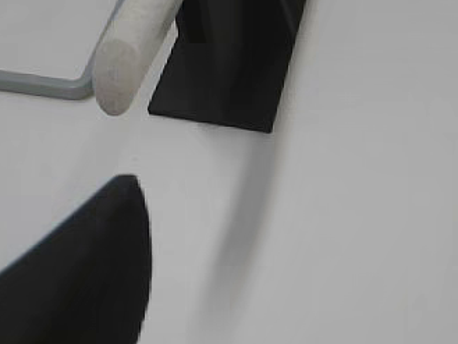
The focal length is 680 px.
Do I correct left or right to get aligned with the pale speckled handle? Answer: Left
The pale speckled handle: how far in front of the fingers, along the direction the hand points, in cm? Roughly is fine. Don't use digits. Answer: Fifteen centimetres
